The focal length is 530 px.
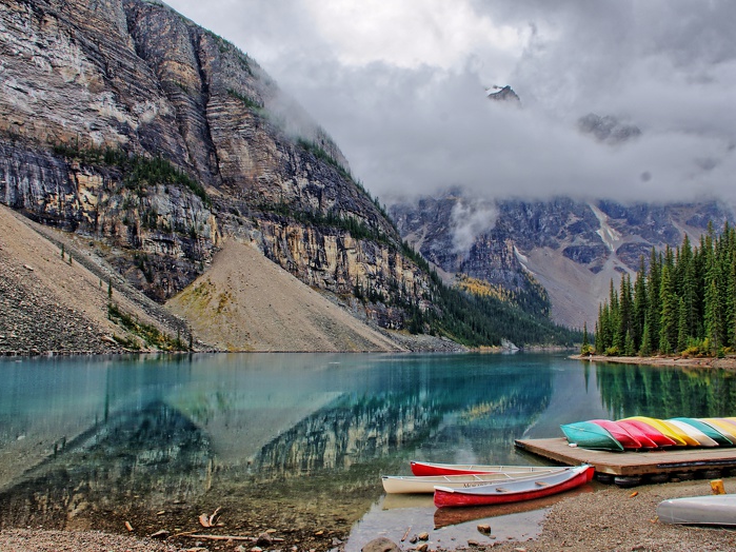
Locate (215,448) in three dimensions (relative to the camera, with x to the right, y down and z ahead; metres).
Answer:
(-7.04, 7.96, 24.62)

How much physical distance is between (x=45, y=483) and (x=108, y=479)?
76.6 inches

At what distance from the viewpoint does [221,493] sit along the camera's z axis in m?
17.5

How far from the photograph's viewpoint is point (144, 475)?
1966 cm

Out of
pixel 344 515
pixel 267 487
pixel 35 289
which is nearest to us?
pixel 344 515

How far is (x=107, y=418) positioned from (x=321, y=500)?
20264 millimetres

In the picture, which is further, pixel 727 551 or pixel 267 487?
pixel 267 487

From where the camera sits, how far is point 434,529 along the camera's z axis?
14291 millimetres

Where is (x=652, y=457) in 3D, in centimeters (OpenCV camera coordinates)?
(1058, 676, 1948)

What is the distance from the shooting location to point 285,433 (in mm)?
28614

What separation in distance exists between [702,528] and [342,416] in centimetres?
2407

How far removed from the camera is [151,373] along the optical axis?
58.8 meters

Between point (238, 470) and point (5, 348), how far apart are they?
6524 centimetres

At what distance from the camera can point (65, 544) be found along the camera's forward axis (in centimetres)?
1284

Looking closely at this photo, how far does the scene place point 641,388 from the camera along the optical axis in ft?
165

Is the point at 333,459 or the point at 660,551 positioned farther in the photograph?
the point at 333,459

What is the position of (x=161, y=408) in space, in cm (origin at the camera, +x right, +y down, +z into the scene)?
(-1400, 899, 3630)

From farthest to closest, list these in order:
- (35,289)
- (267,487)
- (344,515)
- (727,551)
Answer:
1. (35,289)
2. (267,487)
3. (344,515)
4. (727,551)

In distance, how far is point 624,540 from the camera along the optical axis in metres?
12.8

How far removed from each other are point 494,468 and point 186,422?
64.4 feet

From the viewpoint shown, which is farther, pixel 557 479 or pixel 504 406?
pixel 504 406

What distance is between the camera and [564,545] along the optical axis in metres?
12.8

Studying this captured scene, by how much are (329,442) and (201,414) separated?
1187 cm
